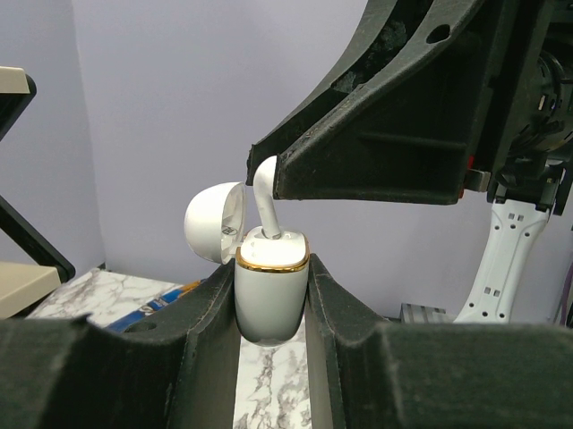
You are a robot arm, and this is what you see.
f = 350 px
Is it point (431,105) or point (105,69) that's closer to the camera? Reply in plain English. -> The nearer one is point (431,105).
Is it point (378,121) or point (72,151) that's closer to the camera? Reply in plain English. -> The nearer one is point (378,121).
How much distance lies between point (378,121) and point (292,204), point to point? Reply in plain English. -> About 24.4 in.
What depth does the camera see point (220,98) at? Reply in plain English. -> Estimated at 28.0 in.
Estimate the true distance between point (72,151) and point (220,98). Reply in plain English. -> Around 13.9 in, point to point.
